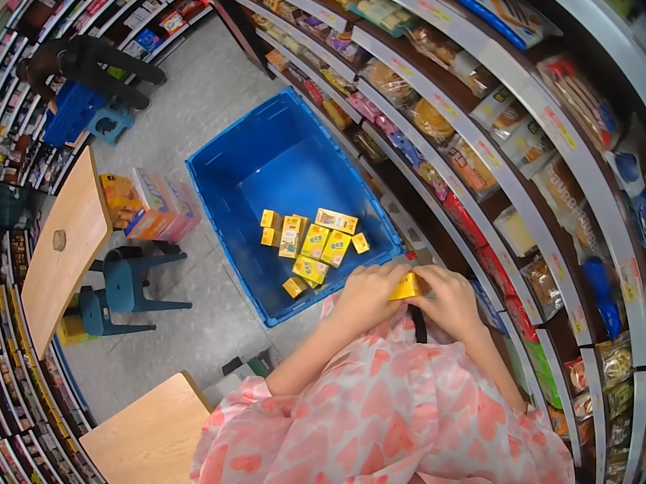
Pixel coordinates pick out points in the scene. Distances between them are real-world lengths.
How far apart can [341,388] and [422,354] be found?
0.346ft

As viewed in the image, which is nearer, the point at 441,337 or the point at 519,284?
the point at 441,337

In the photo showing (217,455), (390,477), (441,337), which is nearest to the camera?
(390,477)

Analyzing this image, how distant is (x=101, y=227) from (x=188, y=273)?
81.7cm

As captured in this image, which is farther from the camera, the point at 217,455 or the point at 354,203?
the point at 354,203

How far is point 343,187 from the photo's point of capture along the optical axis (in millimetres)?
879

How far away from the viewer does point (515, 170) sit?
0.395 metres

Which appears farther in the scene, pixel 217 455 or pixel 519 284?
pixel 519 284

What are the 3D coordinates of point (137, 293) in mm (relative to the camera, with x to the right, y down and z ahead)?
(-1020, 271, 1226)

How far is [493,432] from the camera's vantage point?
0.166 metres

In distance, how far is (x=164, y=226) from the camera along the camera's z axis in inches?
57.35

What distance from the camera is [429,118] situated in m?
0.632

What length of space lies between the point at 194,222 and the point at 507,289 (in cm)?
177.1

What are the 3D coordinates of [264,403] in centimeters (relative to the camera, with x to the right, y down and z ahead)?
(-6.9, 19.6, 28.1)

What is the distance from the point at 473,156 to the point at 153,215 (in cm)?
146.1

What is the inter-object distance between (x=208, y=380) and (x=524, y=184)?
1940 millimetres

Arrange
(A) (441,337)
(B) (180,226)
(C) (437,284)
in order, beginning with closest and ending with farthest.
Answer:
(C) (437,284) < (A) (441,337) < (B) (180,226)

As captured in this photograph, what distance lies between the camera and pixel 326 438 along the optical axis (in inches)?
7.62

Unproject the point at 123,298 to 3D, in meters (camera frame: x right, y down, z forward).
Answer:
(-1.138, 0.307, 1.217)

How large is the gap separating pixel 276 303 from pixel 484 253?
2.321 feet

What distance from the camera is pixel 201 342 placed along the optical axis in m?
1.633

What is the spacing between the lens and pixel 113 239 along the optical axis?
1957 millimetres

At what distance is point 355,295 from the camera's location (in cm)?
37.0
